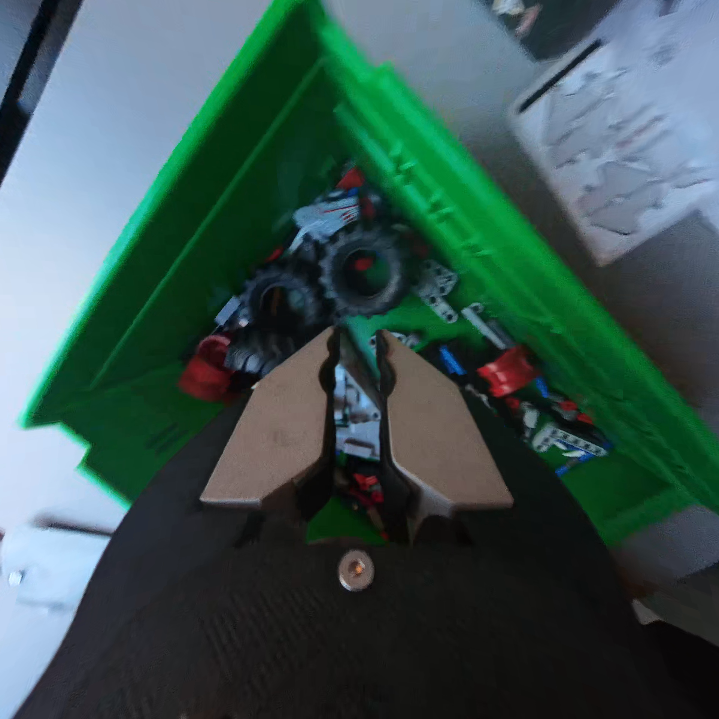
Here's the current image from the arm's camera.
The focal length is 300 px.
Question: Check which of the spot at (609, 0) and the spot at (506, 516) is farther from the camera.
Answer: spot at (609, 0)

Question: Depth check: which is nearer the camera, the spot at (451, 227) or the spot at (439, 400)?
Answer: spot at (439, 400)

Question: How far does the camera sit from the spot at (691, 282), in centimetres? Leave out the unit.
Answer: 18.5

